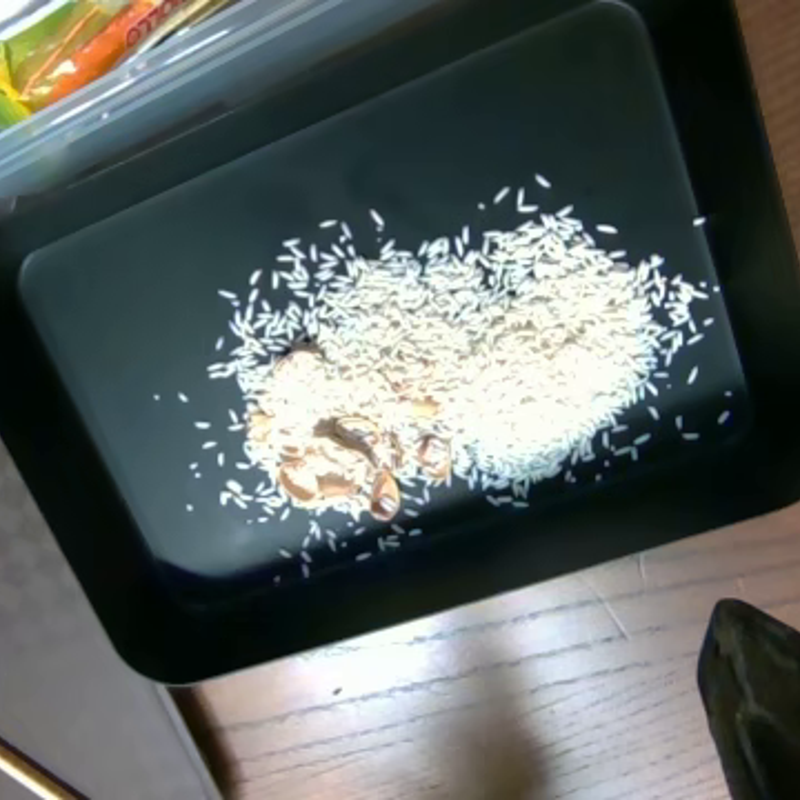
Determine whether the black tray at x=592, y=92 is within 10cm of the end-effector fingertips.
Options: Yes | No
No
